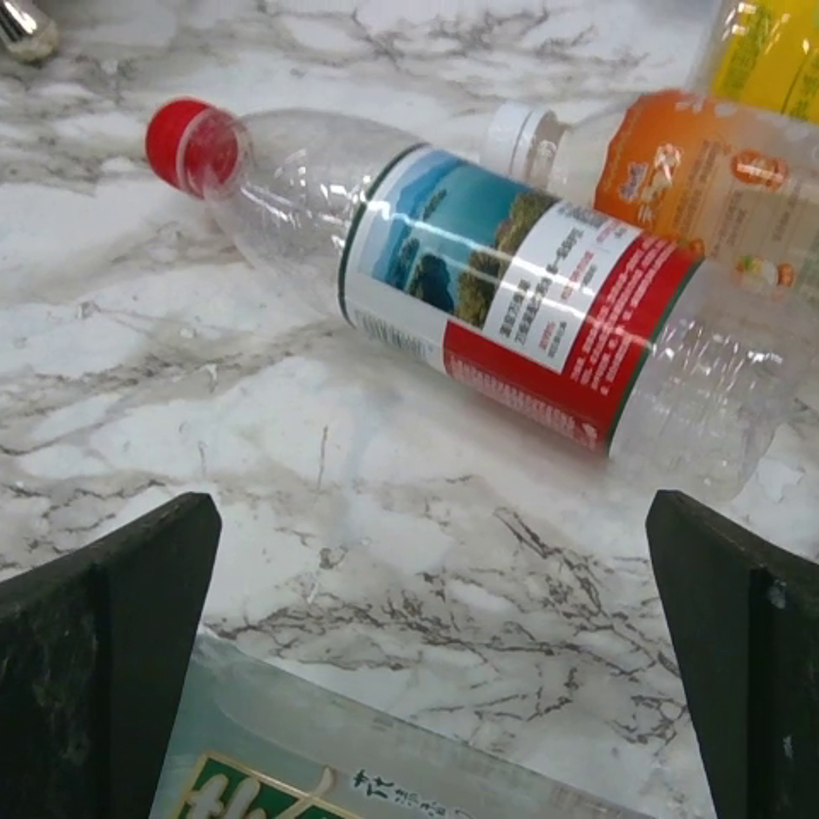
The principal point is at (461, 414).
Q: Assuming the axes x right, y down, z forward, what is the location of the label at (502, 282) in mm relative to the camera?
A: 11, -35, 194
